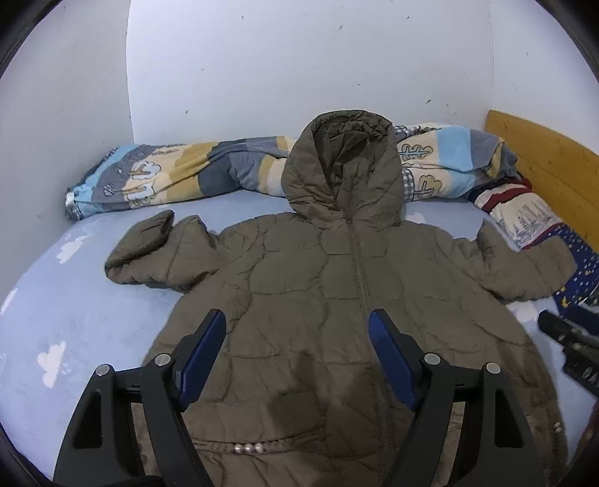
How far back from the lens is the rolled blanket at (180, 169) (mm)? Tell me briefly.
The estimated depth of the rolled blanket at (180, 169) from the camera is 564 millimeters.

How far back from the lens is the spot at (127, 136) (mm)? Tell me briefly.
The estimated depth of the spot at (127, 136) from the camera is 839 millimeters.

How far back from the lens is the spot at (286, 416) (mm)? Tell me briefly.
The estimated depth of the spot at (286, 416) from the camera is 159 millimeters.

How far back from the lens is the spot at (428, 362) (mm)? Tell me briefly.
The estimated depth of the spot at (428, 362) from the camera is 67 millimeters.

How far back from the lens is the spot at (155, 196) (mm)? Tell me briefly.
The estimated depth of the spot at (155, 196) from the camera is 577 millimeters.

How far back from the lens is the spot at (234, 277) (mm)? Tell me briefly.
The estimated depth of the spot at (234, 277) from the camera is 301 millimeters.

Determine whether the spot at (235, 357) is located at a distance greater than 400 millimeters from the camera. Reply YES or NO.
NO.

